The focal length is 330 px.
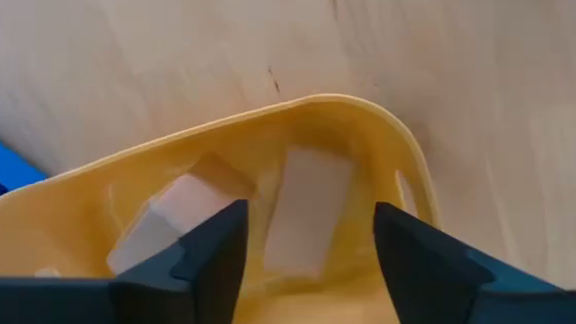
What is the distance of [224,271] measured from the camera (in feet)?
0.243

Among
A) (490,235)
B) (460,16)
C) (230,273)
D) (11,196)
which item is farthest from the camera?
(490,235)

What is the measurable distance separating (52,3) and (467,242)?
230 millimetres

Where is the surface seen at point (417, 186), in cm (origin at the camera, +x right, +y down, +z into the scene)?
(4.2, 0.8, 10.9)

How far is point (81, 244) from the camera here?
0.477 ft

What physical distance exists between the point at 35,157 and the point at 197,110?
3.49 inches

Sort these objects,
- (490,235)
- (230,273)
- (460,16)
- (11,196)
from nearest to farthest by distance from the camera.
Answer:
(230,273) → (11,196) → (460,16) → (490,235)

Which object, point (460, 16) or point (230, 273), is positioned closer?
point (230, 273)

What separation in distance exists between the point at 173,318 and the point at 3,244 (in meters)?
0.105

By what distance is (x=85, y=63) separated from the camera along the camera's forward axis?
15.2 centimetres

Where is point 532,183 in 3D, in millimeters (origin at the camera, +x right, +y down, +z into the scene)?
(119, 10, 162)

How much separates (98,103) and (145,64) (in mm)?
31

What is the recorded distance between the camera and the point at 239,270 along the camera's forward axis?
0.089m

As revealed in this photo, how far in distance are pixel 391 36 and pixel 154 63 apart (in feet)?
0.357

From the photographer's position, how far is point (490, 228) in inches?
6.62

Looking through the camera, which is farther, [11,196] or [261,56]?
[261,56]

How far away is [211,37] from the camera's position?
14.8cm

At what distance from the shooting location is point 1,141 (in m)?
0.163

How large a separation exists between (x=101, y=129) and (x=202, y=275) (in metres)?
0.130

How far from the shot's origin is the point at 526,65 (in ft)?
0.487

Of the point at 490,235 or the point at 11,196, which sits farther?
the point at 490,235

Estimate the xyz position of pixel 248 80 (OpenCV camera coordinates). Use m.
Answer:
(-0.018, -0.038, 0.153)

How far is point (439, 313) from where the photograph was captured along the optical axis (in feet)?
0.228
